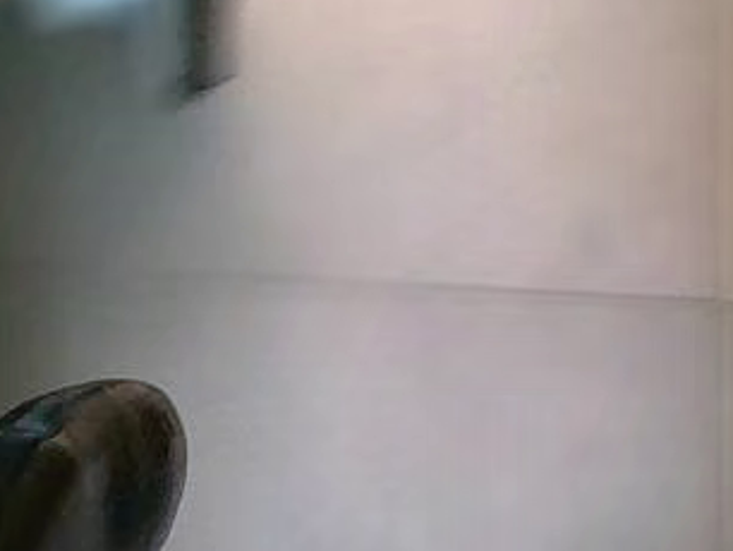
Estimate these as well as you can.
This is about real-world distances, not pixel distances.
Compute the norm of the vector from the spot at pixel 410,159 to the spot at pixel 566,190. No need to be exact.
Approx. 0.11 metres.
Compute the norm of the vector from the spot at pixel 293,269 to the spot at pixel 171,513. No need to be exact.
Approx. 0.54 metres.
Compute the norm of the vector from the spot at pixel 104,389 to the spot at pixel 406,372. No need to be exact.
Approx. 0.54 metres.
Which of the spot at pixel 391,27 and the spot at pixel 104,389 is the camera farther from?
The spot at pixel 391,27.
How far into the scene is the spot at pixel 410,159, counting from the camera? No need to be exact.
Approx. 0.66 metres.
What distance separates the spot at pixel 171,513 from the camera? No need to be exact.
Approx. 0.10 metres.
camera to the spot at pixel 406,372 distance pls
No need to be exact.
Approx. 0.63 metres.
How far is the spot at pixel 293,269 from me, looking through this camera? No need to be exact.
Approx. 0.64 metres.
